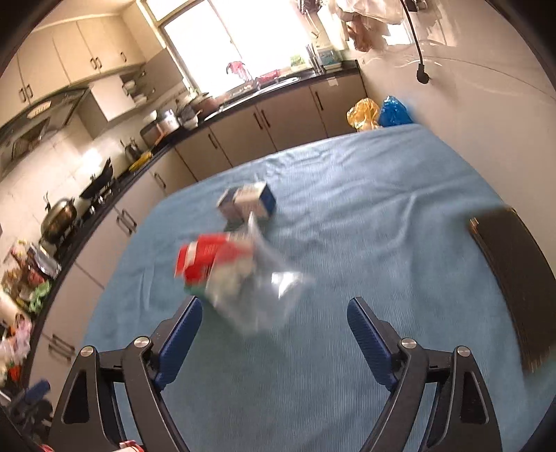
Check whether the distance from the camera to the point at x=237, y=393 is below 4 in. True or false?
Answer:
False
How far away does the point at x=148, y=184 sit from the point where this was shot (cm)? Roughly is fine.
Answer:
118
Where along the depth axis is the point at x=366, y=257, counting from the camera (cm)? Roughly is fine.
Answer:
19
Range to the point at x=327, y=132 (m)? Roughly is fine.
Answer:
1.23
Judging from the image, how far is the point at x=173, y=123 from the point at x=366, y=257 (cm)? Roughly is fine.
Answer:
175
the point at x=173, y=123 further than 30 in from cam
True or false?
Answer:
True
